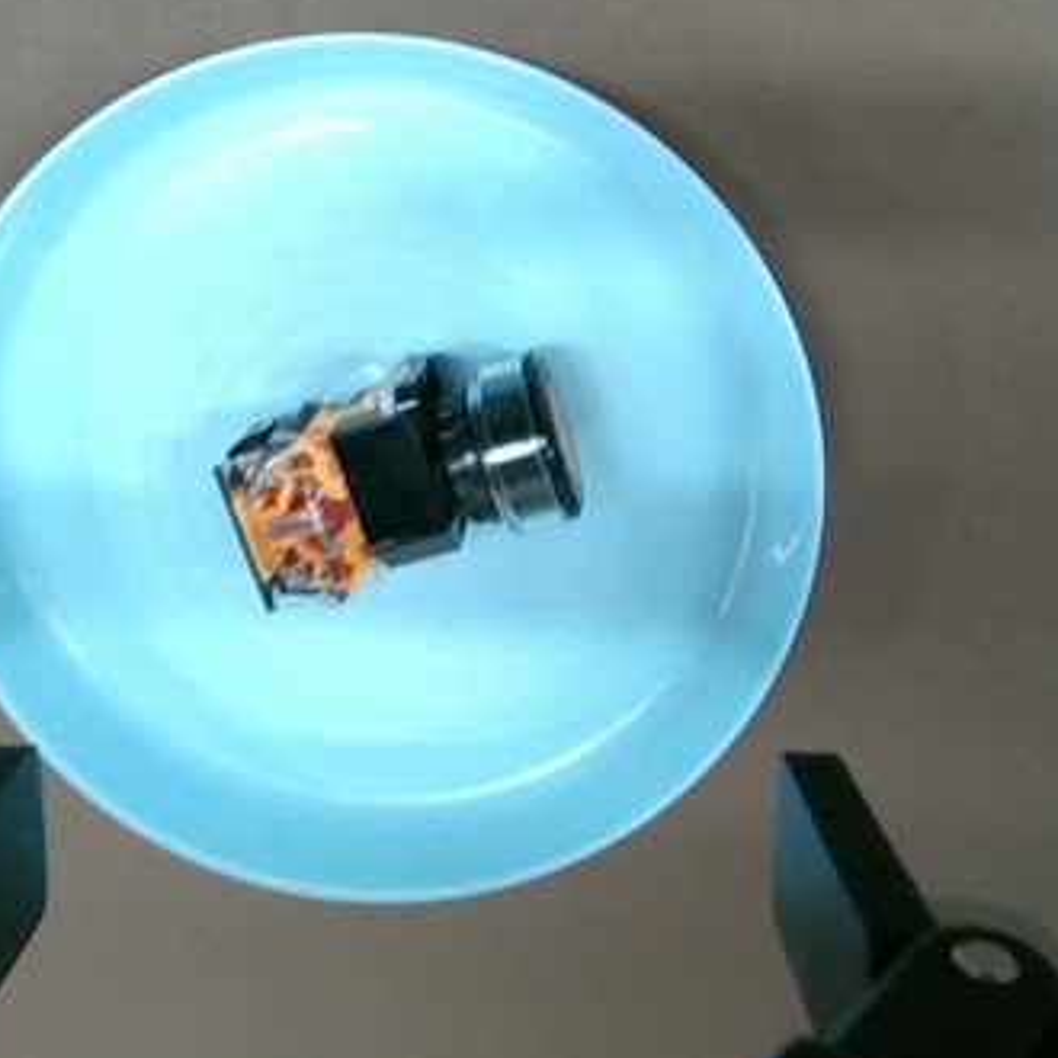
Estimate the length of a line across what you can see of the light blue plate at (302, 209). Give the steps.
True span ≈ 18.5 cm
Opposite edges: (371, 36), (371, 899)
Apparent span = 899 - 36 = 863 px
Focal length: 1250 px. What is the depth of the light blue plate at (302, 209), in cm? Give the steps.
Depth = focal length * true span / apparent span = 1250 * 18.5 / 863 = 26.8 cm
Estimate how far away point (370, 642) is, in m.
0.277
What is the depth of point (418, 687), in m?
0.279
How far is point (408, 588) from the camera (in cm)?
27.4
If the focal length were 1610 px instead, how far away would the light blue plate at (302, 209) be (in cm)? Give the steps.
Depth = focal length * true span / apparent span = 1610 * 18.5 / 863 = 34.5 cm
